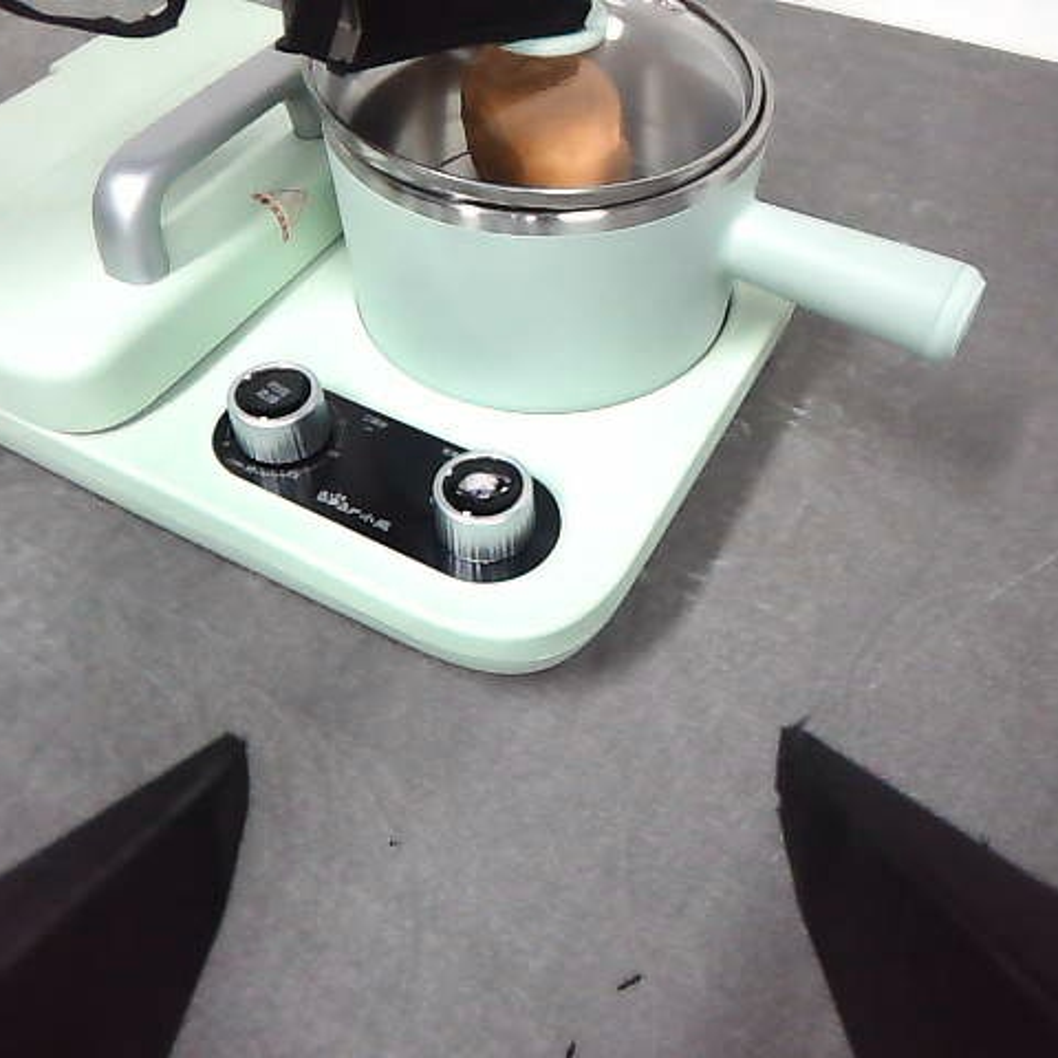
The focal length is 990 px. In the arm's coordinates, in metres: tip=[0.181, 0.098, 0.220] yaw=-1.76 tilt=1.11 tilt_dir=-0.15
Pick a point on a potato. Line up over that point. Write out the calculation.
Potato: pixel (547, 113)
Spot straight below the gripper: below the image
Gap right in the image ≈ 0.007 m
Gap up in the image ≈ 0.275 m
Image right, in the arm's axes = (cos(yaw), sin(yaw)) = (cos(-1.76), sin(-1.76)) = (-0.188, -0.982)
Image up, in the arm's axes = (-sin(yaw), cos(yaw)) = (0.982, -0.188)
Move = gap right × image right + gap up × image up = 0.007 × (-0.188, -0.982) + 0.275 × (0.982, -0.188) = (0.269, -0.059) m
New position = tip + move = (0.181, 0.098) + (0.269, -0.059) = (0.450, 0.039) m
Length of the move = √(0.269² + (-0.059)²) = 0.275 m
Lined up already (within 0.02 m)? 0.275 ≥ 0.02, so no
